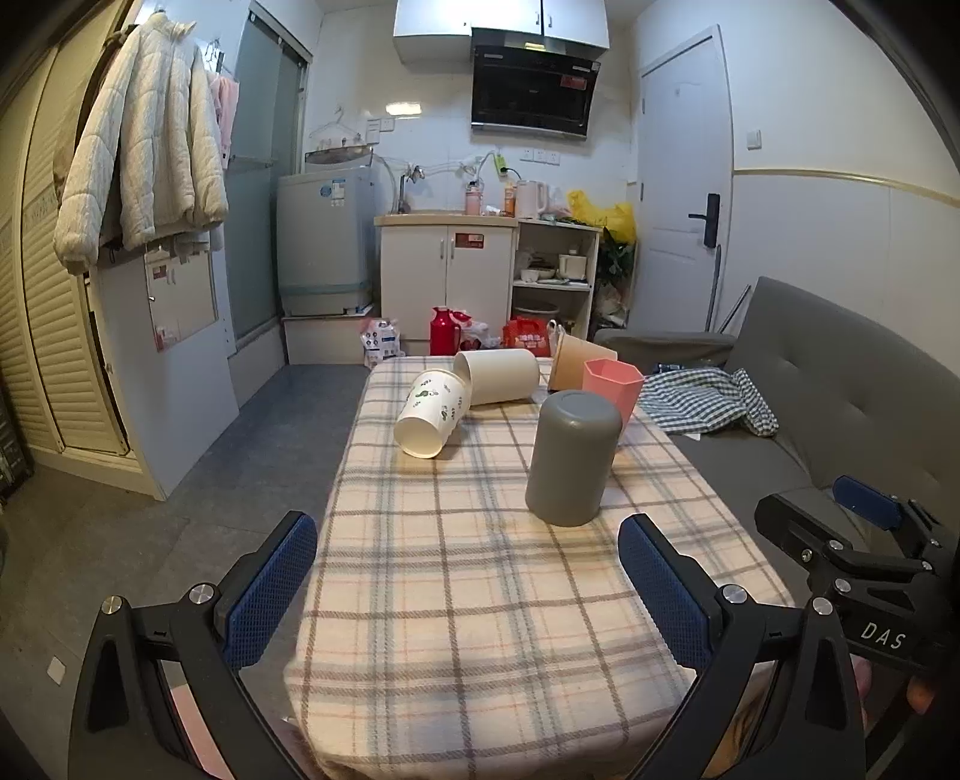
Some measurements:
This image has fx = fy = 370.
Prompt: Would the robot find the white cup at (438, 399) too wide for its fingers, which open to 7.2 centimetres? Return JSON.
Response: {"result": false}

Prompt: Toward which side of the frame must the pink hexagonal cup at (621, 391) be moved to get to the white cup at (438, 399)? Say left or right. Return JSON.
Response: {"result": "left"}

